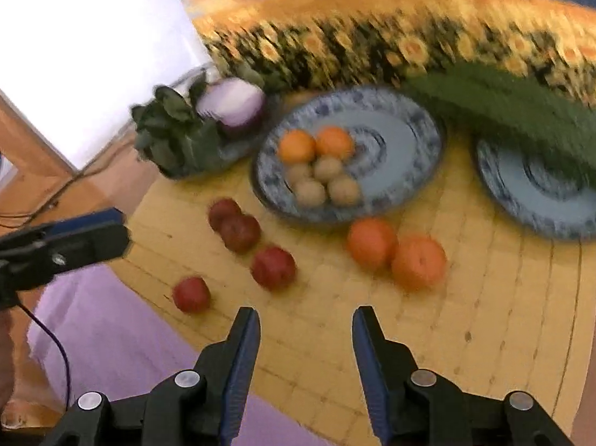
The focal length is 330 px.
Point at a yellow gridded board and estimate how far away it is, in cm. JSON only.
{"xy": [509, 320], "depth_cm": 17.3}
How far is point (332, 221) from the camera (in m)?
0.233
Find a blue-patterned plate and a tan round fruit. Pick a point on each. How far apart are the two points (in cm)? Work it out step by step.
Blue-patterned plate: at (398, 137), depth ≈ 27.7 cm
Tan round fruit: at (329, 167), depth ≈ 25.1 cm
Gap across the image ≈ 7.1 cm
Depth gap = 27.7 - 25.1 = 2.6 cm
Total distance = sqrt(gap across the image^2 + depth gap^2) = sqrt(7.1^2 + 2.6^2) = 7.6 cm
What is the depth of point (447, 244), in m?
0.216
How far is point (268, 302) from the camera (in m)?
0.238
